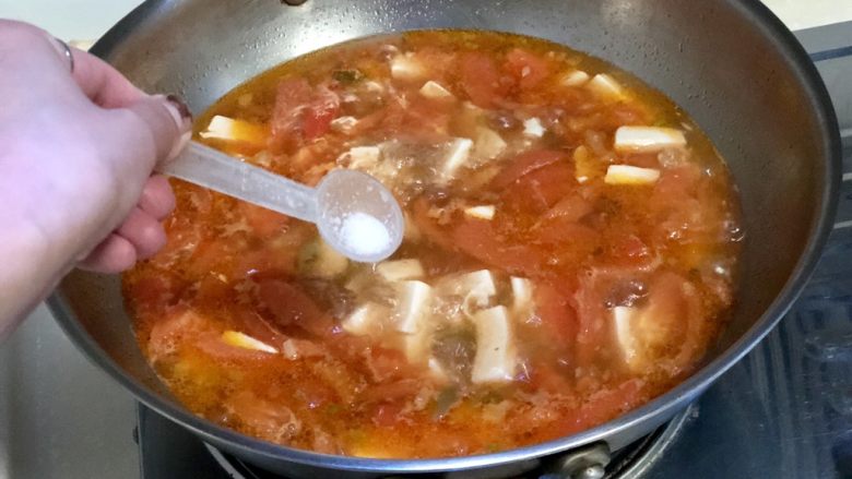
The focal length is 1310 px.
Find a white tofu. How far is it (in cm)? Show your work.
Pixel: (493, 347)
Edge pixels: (493, 381), (494, 307)
Size in pixels = √((494 - 493)² + (381 - 307)²) = 74 px
True size ≈ 2.5 cm
Depth = focal length · true size / size in pixels = 1310 · 2.5 / 74 = 44.3 cm
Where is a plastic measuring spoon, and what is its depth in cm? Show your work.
Pixel: (322, 205)
Edge pixels: (165, 164), (401, 231)
Size in pixels = √((401 - 165)² + (231 - 164)²) = 245 px
True size ≈ 8.4 cm
Depth = focal length · true size / size in pixels = 1310 · 8.4 / 245 = 44.9 cm
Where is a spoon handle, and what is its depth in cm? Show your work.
Pixel: (243, 181)
Edge pixels: (175, 158), (316, 206)
Size in pixels = √((316 - 175)² + (206 - 158)²) = 149 px
True size ≈ 4.8 cm
Depth = focal length · true size / size in pixels = 1310 · 4.8 / 149 = 42.2 cm
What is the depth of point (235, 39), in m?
0.538
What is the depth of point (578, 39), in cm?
54.5
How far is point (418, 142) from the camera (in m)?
0.508
